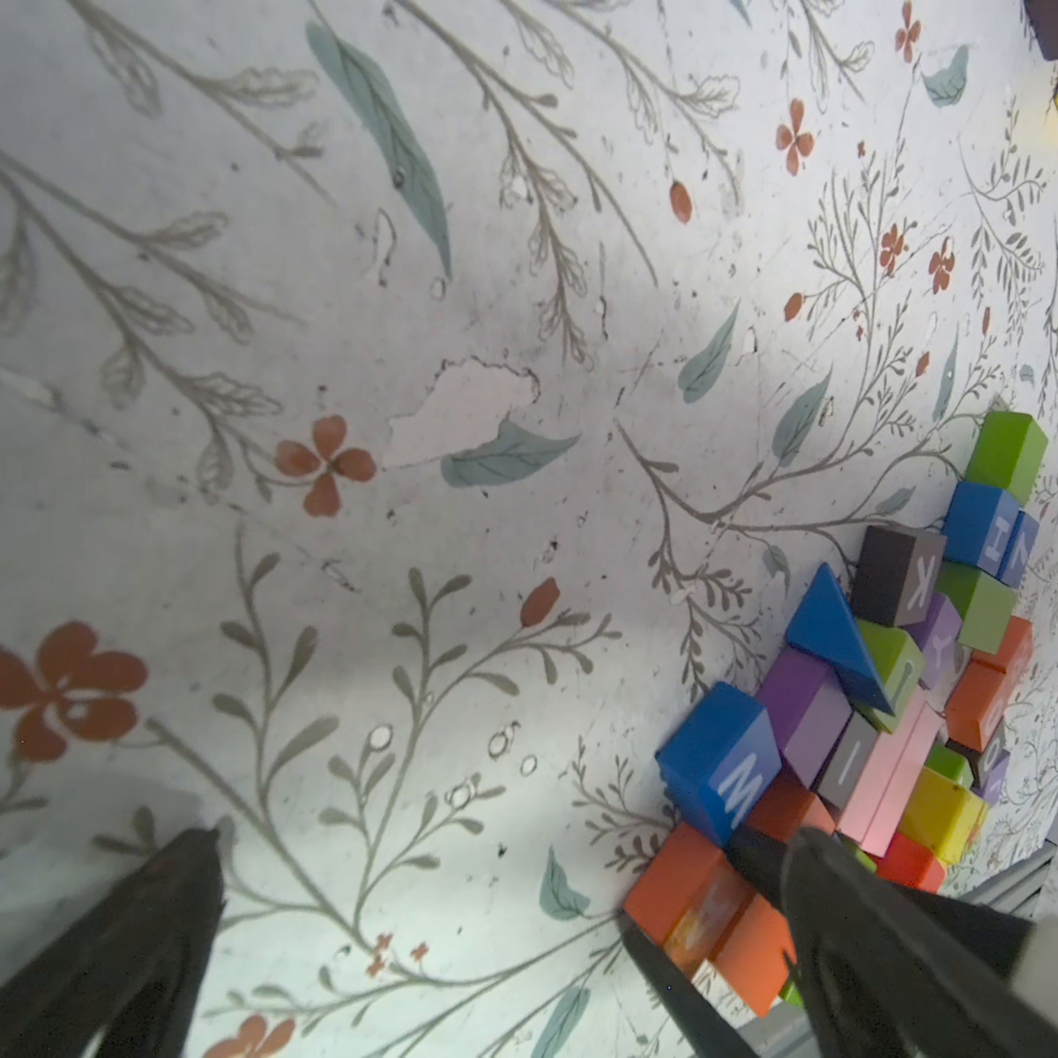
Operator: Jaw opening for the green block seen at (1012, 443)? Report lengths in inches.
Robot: about 1.1 in
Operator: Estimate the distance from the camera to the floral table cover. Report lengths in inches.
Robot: about 3.8 in
